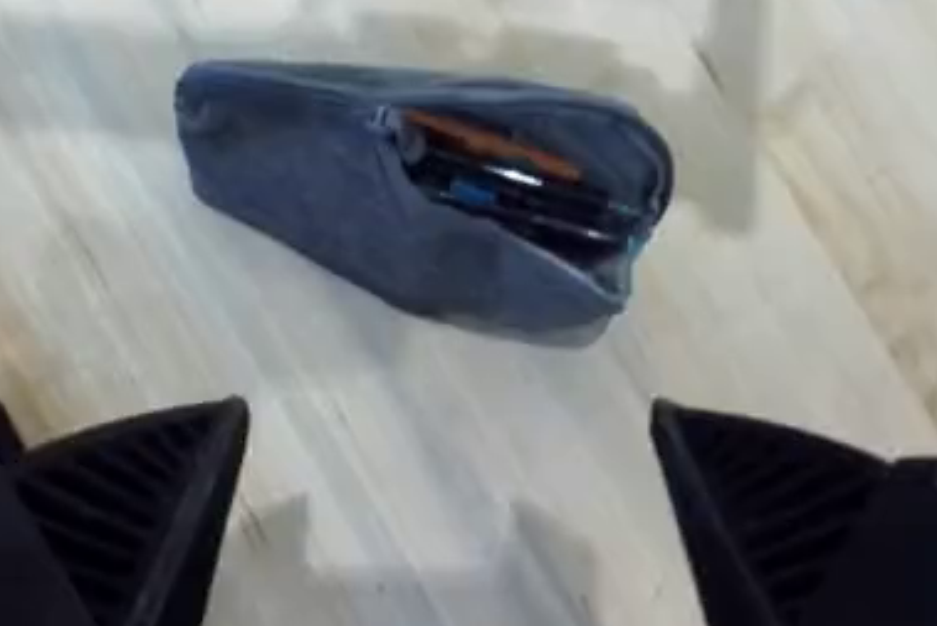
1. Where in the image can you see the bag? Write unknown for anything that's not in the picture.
(379, 221)
